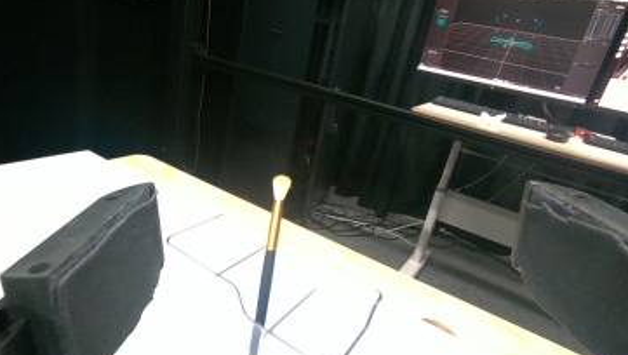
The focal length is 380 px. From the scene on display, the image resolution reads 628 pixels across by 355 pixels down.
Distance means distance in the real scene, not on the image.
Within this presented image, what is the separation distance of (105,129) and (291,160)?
0.754 metres

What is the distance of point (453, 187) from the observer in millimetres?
1899

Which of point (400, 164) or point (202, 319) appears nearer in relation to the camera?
point (202, 319)

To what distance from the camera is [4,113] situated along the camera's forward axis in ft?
3.449

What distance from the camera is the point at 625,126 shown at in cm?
150.1

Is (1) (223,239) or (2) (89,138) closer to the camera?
(1) (223,239)

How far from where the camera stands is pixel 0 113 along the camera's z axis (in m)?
1.043

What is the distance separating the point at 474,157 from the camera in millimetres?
1780

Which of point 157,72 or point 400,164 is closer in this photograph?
point 157,72

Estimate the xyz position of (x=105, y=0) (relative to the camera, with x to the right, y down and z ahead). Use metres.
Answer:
(-0.671, -0.568, 1.178)

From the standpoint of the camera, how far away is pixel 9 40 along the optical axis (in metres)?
0.998

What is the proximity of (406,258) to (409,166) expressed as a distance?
53.8cm

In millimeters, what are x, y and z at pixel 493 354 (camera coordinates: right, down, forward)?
(176, 173, 377)

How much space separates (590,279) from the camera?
7.3cm

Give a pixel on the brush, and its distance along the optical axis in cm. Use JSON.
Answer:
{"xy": [270, 258], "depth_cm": 25.8}

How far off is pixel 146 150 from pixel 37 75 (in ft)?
1.634

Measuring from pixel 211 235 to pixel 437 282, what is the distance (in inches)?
58.74

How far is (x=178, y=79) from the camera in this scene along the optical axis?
137.7cm
